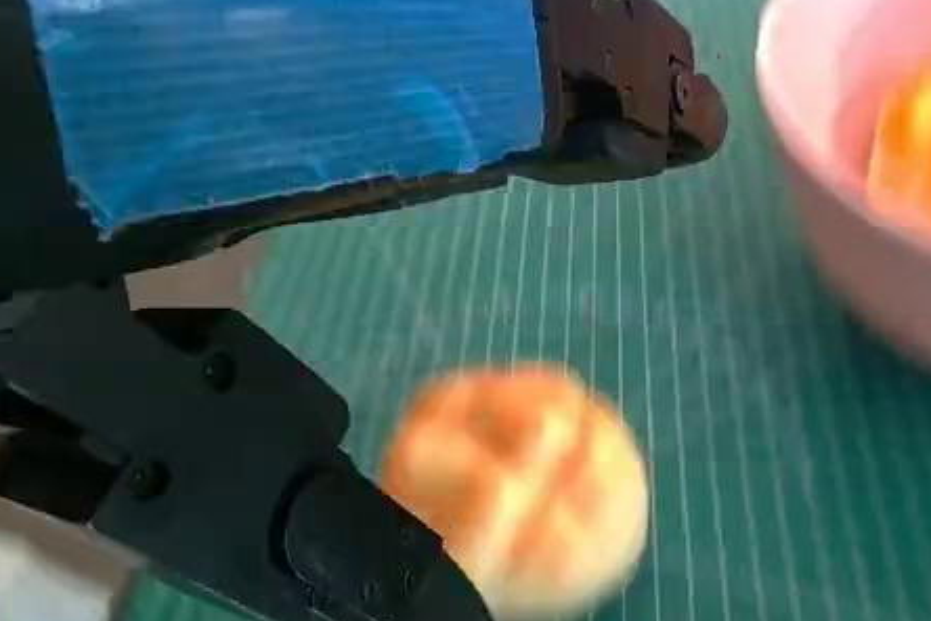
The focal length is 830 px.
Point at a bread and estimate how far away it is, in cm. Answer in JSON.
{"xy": [514, 462], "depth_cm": 21.2}
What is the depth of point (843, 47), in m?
0.283
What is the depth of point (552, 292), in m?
0.323
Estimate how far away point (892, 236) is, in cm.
19.8
